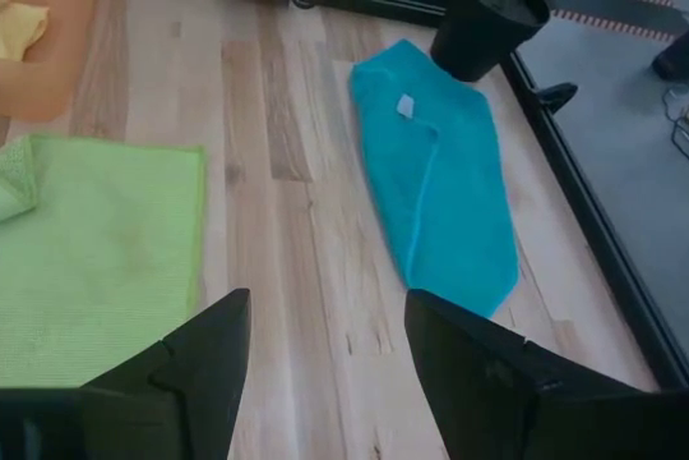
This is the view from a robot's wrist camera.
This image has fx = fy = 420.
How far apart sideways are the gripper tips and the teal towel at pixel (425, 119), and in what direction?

0.142 m right

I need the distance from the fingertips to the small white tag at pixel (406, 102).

0.395 m

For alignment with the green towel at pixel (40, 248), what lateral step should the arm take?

0.193 m left

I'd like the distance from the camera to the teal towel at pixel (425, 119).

0.471 m

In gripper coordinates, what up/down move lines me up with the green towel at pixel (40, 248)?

0.060 m down

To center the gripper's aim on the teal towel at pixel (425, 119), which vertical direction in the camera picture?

up

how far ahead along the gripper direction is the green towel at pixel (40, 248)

0.179 m

